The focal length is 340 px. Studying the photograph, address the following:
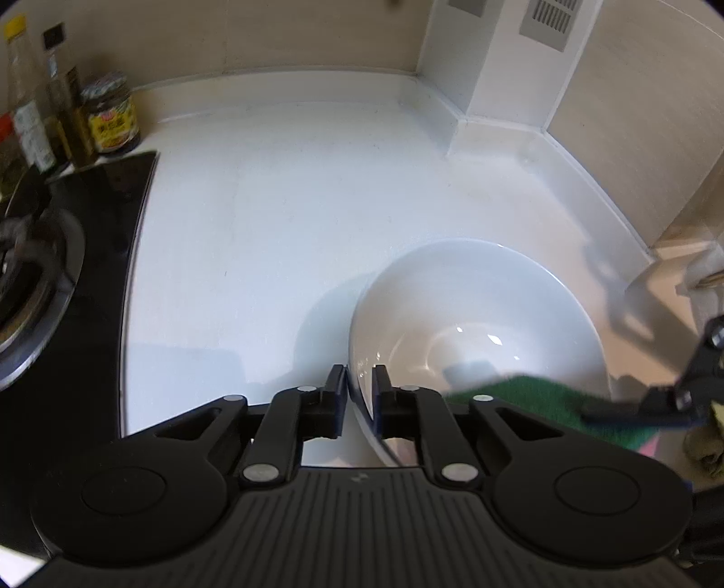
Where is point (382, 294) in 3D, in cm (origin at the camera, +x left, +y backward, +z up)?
(-0.9, -18.2, 0.0)

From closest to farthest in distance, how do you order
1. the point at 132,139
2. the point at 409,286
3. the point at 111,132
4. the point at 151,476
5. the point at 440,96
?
1. the point at 151,476
2. the point at 409,286
3. the point at 111,132
4. the point at 132,139
5. the point at 440,96

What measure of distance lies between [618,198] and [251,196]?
41.0 centimetres

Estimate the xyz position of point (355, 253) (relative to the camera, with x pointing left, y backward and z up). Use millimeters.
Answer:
(7, -281, 33)

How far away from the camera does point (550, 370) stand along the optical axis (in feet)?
0.626

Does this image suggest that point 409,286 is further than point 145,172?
No

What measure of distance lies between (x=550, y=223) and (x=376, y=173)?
0.711ft

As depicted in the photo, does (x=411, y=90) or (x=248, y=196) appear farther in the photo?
(x=411, y=90)

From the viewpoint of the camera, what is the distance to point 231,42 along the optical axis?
32.0cm

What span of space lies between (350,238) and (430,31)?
34.4 centimetres

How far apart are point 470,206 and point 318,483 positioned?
0.338 meters

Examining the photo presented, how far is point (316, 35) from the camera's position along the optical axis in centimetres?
34.8

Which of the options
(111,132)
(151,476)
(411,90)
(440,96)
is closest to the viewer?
(151,476)

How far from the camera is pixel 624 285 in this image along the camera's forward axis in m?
0.319

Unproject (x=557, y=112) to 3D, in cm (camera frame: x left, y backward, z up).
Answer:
(-26.6, -36.9, 25.1)

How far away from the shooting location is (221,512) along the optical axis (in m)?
0.047

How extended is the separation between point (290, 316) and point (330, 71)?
35.3cm

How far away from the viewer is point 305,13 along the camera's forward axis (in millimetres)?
317

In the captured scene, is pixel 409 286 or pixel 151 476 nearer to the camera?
pixel 151 476

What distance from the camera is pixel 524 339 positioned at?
0.204m

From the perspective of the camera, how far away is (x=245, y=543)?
1.63 inches

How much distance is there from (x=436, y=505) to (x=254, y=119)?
44.9 centimetres

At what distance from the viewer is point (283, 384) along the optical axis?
209mm
